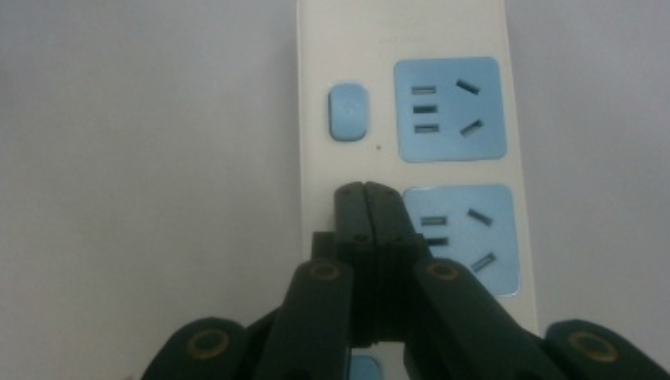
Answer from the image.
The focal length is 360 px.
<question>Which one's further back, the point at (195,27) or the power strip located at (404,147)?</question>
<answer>the point at (195,27)</answer>
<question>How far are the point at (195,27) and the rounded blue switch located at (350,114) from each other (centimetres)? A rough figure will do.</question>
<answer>9 cm</answer>
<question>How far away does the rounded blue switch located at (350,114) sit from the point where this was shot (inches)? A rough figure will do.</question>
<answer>5 in</answer>
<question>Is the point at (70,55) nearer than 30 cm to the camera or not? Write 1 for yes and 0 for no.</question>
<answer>1</answer>
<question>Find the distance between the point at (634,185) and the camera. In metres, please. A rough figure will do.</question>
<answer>0.14 m</answer>
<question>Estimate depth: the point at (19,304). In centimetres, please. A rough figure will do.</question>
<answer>14 cm</answer>
